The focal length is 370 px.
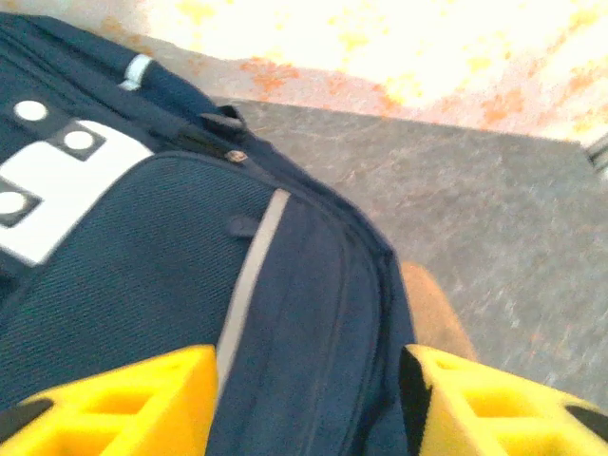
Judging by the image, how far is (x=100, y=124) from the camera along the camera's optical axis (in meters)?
0.27

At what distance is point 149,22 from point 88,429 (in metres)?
0.34

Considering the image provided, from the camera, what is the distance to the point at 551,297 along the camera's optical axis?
0.38 meters

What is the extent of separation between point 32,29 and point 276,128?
0.706ft

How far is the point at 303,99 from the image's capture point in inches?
16.03

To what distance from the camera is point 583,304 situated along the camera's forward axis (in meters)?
0.38

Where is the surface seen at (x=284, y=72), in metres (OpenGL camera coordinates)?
(-0.015, 0.158, -0.375)

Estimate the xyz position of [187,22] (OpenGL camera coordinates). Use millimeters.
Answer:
(-97, 179, -320)

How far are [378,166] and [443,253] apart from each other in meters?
0.11

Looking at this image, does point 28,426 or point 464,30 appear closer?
point 28,426

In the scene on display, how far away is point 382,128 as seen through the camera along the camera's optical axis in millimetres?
429

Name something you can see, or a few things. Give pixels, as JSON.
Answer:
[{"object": "pencil case", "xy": [432, 313]}]

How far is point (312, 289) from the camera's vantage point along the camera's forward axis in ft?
0.76

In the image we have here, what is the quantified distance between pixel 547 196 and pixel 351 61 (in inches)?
11.44

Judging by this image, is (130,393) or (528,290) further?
(528,290)

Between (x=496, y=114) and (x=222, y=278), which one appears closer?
(x=222, y=278)

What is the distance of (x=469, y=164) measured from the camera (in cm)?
43.9

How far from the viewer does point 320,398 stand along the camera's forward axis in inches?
7.97
